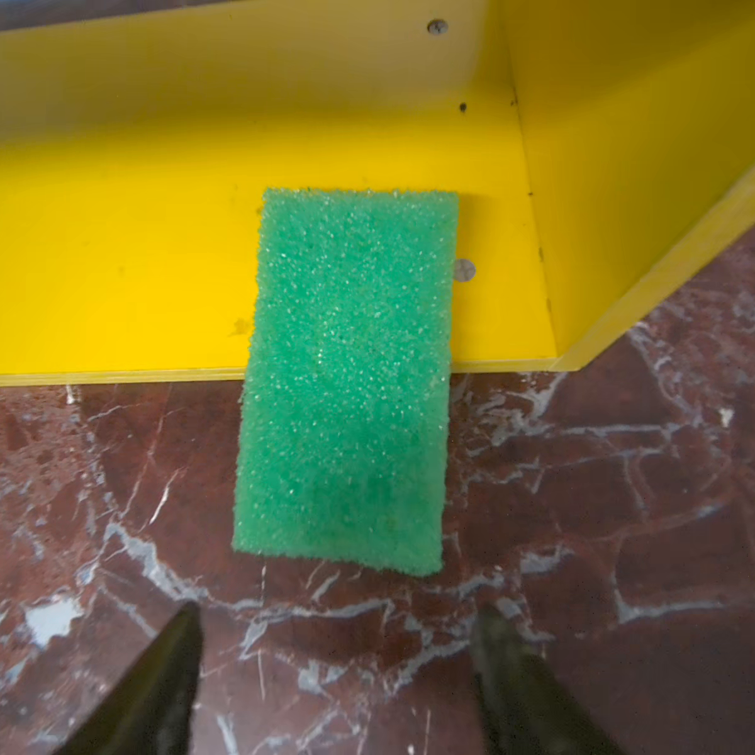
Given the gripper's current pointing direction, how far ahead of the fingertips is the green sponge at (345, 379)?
65 millimetres

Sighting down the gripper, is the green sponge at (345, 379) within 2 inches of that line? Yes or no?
yes

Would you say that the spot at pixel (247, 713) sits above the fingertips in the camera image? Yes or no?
no

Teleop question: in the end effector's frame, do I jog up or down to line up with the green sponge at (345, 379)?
up

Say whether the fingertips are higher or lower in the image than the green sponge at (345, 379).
lower

